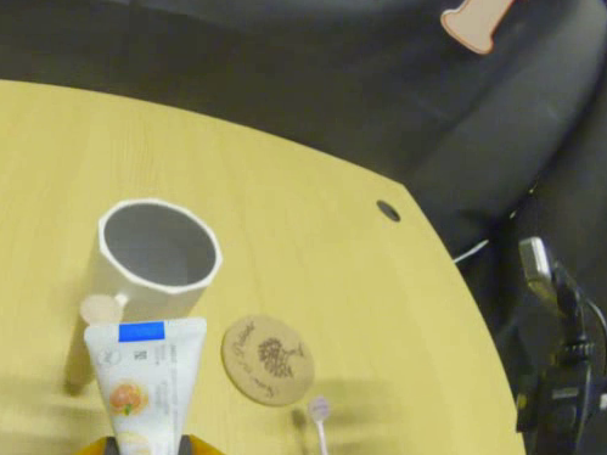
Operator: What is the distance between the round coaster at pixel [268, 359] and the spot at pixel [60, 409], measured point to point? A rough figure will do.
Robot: about 16 cm
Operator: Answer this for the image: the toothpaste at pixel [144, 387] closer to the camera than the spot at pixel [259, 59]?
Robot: yes
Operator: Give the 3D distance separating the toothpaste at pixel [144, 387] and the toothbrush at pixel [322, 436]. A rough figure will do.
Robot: about 18 cm
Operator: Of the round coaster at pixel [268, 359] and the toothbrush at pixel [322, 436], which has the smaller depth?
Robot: the toothbrush
